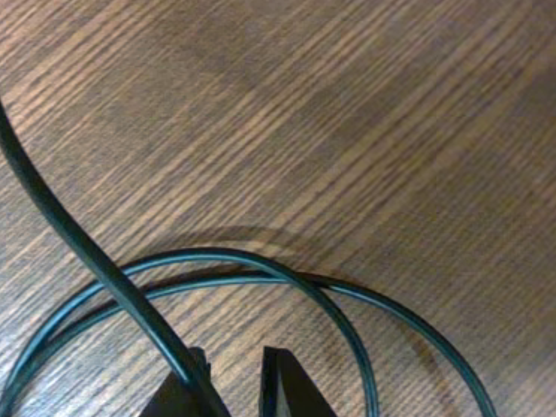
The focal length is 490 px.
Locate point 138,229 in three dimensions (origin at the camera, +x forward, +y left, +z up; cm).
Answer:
(13.1, 3.9, -0.6)

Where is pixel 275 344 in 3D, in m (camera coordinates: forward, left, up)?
(0.133, 0.001, -0.037)

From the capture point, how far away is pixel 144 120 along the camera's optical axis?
13.2cm

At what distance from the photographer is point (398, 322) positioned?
13.6cm

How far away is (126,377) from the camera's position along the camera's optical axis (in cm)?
12.9

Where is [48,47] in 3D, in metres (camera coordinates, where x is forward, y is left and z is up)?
(0.131, 0.065, 0.046)

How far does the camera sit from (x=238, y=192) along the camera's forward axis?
5.27 inches

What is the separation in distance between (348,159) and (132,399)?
8.8cm

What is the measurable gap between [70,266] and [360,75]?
0.097 metres

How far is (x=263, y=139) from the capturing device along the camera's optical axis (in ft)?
0.443

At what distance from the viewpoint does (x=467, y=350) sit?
13.7 cm

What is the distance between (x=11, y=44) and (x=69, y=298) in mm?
74

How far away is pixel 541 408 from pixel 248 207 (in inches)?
3.81

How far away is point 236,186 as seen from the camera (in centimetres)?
13.4

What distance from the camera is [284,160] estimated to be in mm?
135

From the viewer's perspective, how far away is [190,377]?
0.249 feet

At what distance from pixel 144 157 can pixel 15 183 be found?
0.036 metres

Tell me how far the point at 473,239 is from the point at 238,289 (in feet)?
0.218
